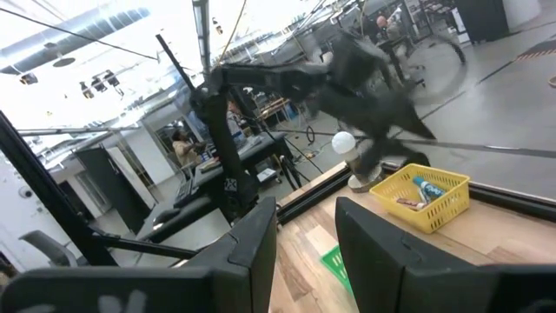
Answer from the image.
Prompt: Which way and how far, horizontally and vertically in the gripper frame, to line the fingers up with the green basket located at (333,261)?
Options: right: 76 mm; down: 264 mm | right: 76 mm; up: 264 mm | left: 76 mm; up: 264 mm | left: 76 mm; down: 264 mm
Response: right: 76 mm; down: 264 mm

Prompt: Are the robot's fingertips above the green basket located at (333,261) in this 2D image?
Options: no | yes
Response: yes

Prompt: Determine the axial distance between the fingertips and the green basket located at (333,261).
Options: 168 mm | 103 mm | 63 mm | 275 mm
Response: 275 mm

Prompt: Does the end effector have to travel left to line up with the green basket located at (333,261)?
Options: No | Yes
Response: No

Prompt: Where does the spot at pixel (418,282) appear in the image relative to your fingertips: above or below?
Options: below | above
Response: below

